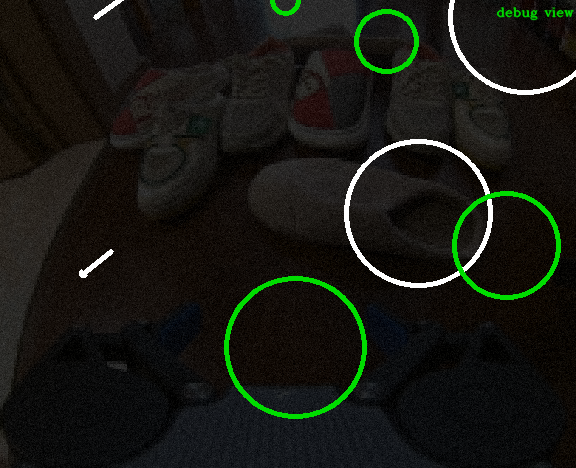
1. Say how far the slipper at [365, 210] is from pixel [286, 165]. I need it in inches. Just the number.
5
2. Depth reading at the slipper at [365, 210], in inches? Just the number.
10
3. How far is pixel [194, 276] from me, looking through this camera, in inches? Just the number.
13
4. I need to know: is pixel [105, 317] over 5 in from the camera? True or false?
True
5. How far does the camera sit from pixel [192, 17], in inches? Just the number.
36
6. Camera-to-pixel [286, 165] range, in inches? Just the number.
13
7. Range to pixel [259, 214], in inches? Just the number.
13
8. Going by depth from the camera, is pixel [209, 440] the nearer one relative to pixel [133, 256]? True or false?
True
